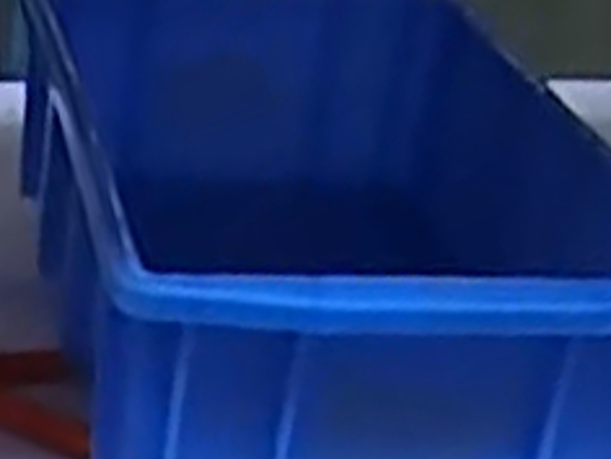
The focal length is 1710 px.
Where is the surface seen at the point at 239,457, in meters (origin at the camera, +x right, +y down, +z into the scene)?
(-0.013, 0.046, 0.347)

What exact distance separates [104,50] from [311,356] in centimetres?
18.4

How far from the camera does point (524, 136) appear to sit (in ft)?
1.496

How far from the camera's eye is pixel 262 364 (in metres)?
0.337

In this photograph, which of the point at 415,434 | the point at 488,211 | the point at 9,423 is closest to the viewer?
the point at 415,434

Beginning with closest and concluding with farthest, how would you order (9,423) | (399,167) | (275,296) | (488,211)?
(275,296) → (9,423) → (488,211) → (399,167)

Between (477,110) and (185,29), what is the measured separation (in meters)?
0.088

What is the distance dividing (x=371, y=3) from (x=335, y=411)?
19.5cm

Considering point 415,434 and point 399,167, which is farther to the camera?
point 399,167

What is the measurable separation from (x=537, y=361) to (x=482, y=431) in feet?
0.066

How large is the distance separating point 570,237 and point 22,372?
139 mm

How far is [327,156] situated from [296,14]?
48 millimetres

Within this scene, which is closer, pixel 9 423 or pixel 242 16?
pixel 9 423

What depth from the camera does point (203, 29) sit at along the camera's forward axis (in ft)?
1.639

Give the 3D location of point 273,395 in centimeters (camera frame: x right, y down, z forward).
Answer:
(-0.6, 3.3, 34.2)

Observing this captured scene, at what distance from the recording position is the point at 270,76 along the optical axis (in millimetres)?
510

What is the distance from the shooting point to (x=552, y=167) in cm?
44.0

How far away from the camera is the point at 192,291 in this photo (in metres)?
0.322

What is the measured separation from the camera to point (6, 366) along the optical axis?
0.413 metres

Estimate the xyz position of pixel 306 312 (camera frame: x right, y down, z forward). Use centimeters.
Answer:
(0.0, 1.6, 32.6)

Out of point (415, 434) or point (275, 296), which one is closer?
point (275, 296)

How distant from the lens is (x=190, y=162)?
0.511 meters

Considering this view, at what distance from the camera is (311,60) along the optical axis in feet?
1.681
